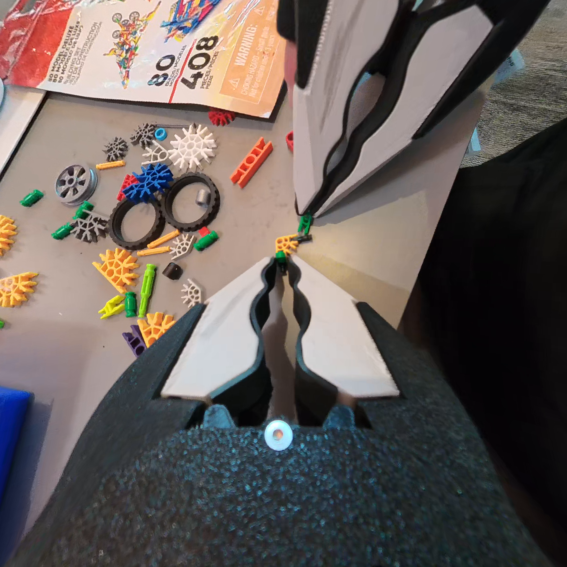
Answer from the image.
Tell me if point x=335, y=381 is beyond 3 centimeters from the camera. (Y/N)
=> Y
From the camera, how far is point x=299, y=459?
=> The depth at point x=299, y=459 is 4.8 centimeters.
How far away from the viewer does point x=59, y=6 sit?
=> The estimated depth of point x=59, y=6 from the camera is 24.3 centimeters.
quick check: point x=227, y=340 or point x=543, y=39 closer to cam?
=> For point x=227, y=340 versus point x=543, y=39, closer to the camera is point x=227, y=340.
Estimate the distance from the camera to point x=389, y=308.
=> Point x=389, y=308 appears at a camera distance of 13.6 centimeters.
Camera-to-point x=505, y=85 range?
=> Point x=505, y=85 has a depth from the camera of 88.4 centimeters.
